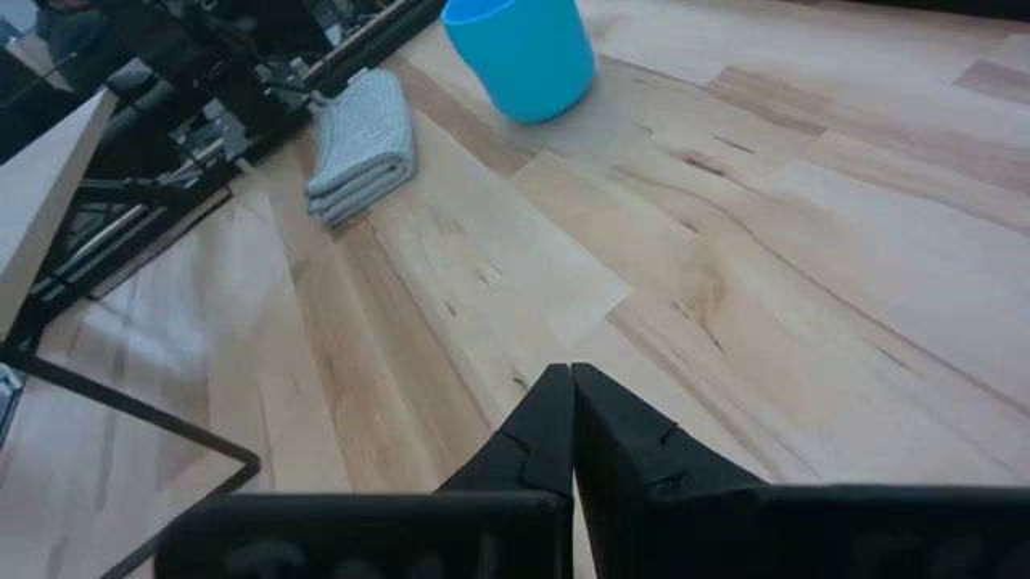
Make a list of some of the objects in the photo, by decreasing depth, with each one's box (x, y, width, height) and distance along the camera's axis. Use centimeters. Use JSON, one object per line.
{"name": "folded gray cloth", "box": [306, 69, 109, 156], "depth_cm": 45.6}
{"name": "blue plastic cup", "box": [443, 0, 151, 122], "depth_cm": 34.7}

